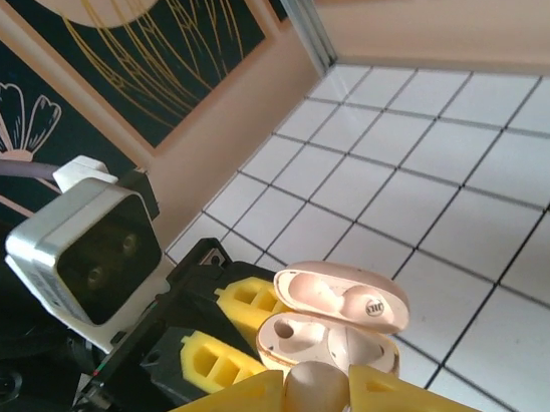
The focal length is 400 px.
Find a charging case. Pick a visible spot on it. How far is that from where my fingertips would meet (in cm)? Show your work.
Where the fingertips would meet: at (314, 389), depth ≈ 9.3 cm
Charging case: at (344, 305), depth ≈ 15.1 cm
Ahead = object depth - fingertip depth = 15.1 - 9.3 = 5.8 cm
Right of the fingertips ≈ 1.3 cm
Down from the fingertips ≈ -1.1 cm
Total distance = √(ahead² + right² + down²) = √(5.8² + 1.3² + (-1.1)²) = 6.0 cm
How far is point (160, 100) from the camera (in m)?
0.686
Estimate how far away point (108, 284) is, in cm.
14.5
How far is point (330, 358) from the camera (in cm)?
13.5
